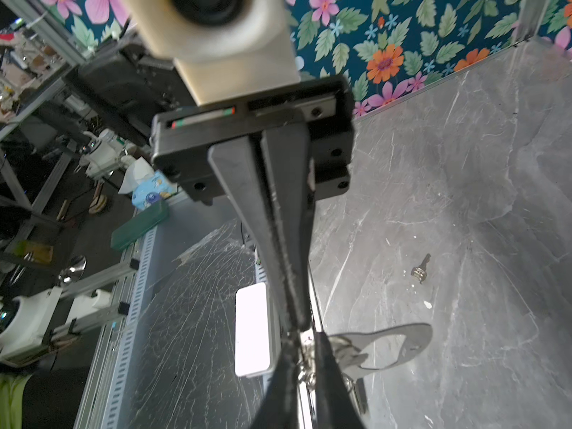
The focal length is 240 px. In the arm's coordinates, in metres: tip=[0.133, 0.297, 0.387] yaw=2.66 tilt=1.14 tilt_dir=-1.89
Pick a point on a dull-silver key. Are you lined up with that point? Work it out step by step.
Dull-silver key: at (419, 273)
Going straight down, the gripper lands at: (303, 344)
Gap right in the picture ≈ 0.093 m
Gap up in the picture ≈ 0.156 m
Picture right, in the arm's axes = (cos(yaw), sin(yaw)) = (cos(2.66), sin(2.66)) = (-0.886, 0.463)
Picture up, in the arm's axes = (-sin(yaw), cos(yaw)) = (-0.463, -0.886)
Move = gap right * picture right + gap up * picture up = 0.093 * (-0.886, 0.463) + 0.156 * (-0.463, -0.886) = (-0.155, -0.095) m
Goal = tip + move = (0.133, 0.297) + (-0.155, -0.095) = (-0.022, 0.202) m
Length of the move = sqrt((-0.155)^2 + (-0.095)^2) = 0.182 m
Lined up (within 0.02 m)? 0.182 >= 0.02, so no
